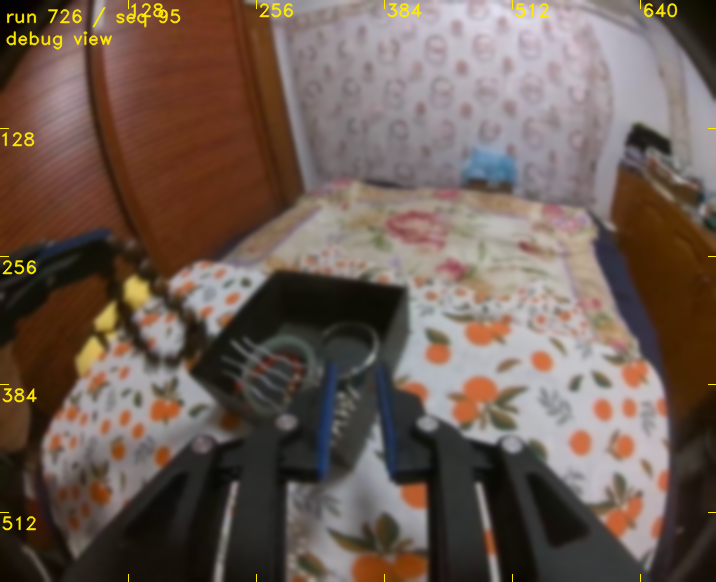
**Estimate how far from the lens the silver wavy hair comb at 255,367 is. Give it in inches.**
9.0 inches.

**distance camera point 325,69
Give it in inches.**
58.9 inches.

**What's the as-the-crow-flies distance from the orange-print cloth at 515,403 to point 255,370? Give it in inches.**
8.5 inches.

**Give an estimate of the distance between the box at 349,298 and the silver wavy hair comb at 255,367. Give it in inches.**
4.1 inches.

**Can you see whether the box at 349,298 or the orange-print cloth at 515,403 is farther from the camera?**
The box.

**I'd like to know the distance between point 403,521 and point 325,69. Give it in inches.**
91.7 inches.

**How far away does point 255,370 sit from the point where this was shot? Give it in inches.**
8.9 inches.

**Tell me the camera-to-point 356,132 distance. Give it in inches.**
70.9 inches.

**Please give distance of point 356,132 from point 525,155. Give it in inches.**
48.7 inches.

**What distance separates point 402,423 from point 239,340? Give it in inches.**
7.1 inches.

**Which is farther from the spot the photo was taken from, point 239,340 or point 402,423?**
Point 239,340.

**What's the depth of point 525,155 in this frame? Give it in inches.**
55.2 inches.

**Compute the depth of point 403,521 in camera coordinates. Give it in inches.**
5.1 inches.

